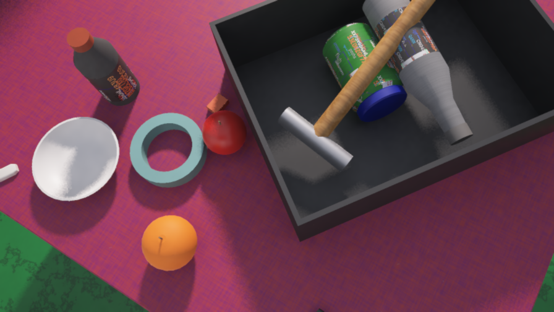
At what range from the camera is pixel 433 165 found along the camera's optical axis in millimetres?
492

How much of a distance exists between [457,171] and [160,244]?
406 mm

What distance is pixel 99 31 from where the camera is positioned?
73.5 centimetres

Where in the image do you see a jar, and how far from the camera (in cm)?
(348,61), 59.8 cm

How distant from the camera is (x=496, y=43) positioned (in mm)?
652

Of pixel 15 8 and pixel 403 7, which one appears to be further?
pixel 15 8

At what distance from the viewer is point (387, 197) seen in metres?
0.554

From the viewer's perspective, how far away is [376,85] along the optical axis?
0.575 metres

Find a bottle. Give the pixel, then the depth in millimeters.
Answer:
(420, 67), 553 millimeters

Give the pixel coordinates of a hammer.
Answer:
(352, 91)

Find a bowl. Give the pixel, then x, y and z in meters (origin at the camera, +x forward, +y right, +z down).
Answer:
(75, 158), at (0.653, -0.306, 0.004)

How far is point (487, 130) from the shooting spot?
0.624 m

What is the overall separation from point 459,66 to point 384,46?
17.0 cm

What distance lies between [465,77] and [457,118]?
0.473ft

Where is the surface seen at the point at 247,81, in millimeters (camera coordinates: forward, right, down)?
(679, -47, -118)

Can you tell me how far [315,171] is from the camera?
0.621 metres

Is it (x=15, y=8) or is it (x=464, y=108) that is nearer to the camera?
(x=464, y=108)

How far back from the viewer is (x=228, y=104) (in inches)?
26.39

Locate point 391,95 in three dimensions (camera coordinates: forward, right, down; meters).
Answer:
(0.573, 0.152, -0.080)

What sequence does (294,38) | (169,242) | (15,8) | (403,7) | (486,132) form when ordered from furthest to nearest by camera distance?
(15,8) → (294,38) → (486,132) → (403,7) → (169,242)

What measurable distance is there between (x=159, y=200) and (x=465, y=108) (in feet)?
1.548
